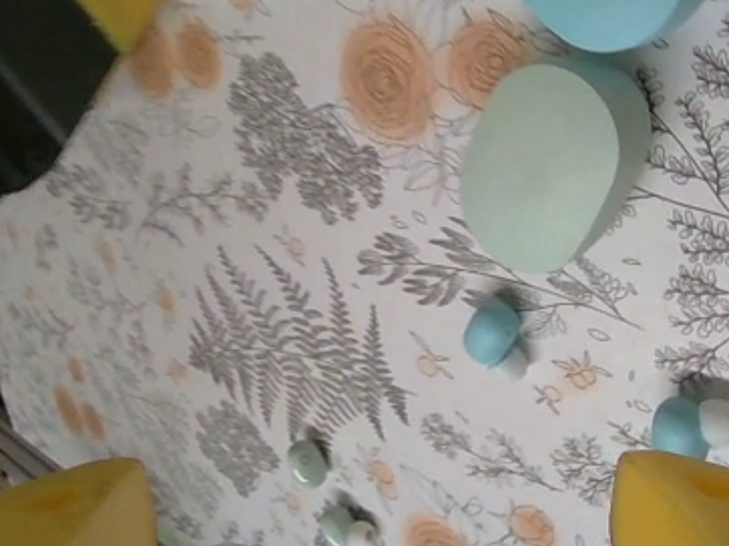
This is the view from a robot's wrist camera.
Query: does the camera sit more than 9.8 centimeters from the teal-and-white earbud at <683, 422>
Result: yes
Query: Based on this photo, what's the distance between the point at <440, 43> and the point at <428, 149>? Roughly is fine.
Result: 4 centimeters
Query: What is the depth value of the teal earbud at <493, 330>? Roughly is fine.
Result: 25 centimeters
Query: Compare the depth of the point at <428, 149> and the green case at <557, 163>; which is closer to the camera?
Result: the green case at <557, 163>
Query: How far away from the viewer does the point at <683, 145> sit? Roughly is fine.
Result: 19 centimeters
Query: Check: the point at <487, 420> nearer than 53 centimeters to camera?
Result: yes
